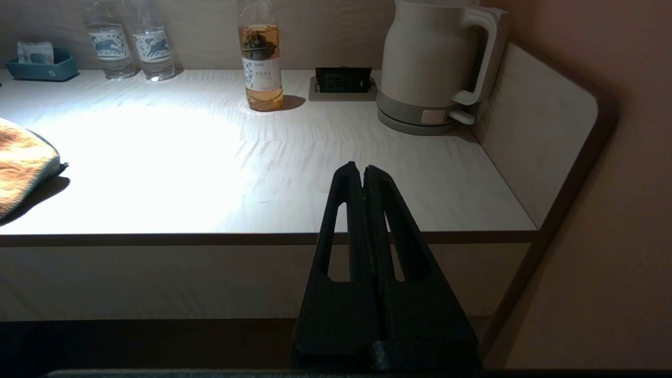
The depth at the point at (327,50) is 768 millimetres.
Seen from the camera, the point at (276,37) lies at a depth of 561 millimetres.
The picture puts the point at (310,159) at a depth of 497 millimetres.
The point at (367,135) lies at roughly 549 millimetres from the camera.
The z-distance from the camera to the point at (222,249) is 387 millimetres.
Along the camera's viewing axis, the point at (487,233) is 397 millimetres out.
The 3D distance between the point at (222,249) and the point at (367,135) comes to 285 millimetres.
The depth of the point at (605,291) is 333 millimetres.
